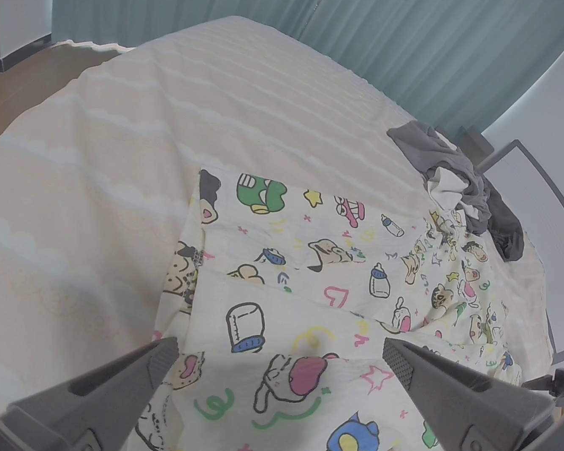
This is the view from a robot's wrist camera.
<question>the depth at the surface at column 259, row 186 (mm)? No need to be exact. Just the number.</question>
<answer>207</answer>
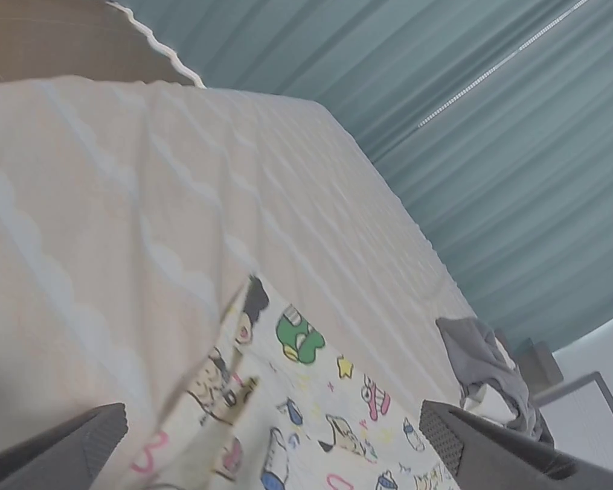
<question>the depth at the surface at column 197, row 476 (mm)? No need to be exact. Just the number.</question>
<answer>104</answer>
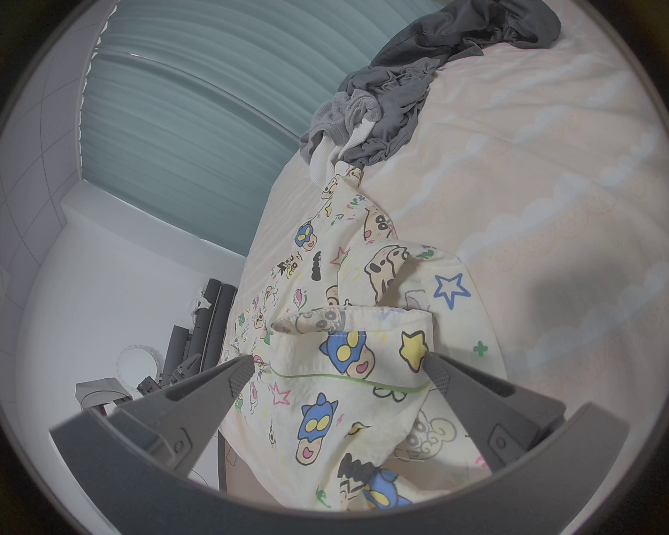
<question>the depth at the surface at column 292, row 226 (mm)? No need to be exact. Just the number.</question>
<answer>438</answer>
